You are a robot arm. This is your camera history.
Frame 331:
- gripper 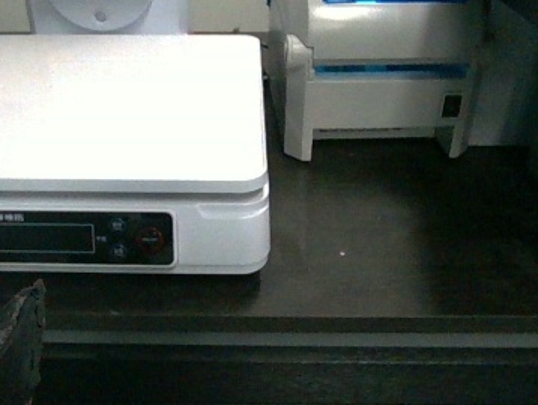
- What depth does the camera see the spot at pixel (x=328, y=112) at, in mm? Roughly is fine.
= 543
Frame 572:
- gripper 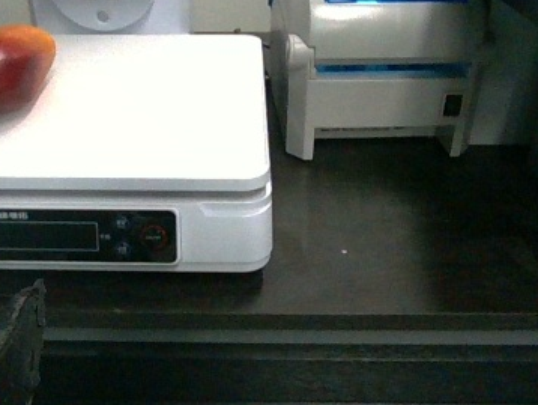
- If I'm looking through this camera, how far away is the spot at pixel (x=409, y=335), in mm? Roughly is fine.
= 420
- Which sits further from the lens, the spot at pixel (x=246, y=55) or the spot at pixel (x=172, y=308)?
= spot at pixel (x=246, y=55)
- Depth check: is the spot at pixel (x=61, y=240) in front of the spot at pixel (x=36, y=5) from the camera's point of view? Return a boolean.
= True
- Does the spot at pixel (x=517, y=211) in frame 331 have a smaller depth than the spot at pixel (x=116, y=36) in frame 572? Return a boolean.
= True
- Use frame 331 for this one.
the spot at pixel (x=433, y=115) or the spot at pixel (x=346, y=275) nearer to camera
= spot at pixel (x=346, y=275)
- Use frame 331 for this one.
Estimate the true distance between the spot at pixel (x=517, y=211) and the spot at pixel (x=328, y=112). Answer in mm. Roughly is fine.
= 177
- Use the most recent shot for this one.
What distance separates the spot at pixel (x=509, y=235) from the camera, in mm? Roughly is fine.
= 486
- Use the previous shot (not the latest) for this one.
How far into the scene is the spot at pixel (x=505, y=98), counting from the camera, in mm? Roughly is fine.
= 568
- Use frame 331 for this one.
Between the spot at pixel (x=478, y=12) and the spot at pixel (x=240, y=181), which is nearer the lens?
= spot at pixel (x=240, y=181)
